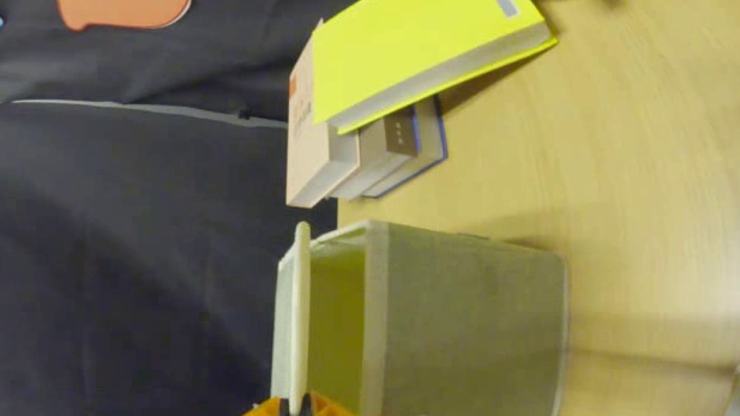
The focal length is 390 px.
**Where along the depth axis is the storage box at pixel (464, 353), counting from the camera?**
19.3 cm.

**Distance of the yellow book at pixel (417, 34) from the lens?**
35.4 cm.

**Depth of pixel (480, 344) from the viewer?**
20.1 cm.

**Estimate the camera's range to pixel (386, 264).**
18.2 cm.

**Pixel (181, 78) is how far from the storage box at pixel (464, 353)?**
81.4 cm.

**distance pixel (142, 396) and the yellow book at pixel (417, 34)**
105.5 cm.

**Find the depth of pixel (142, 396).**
74.9 cm.

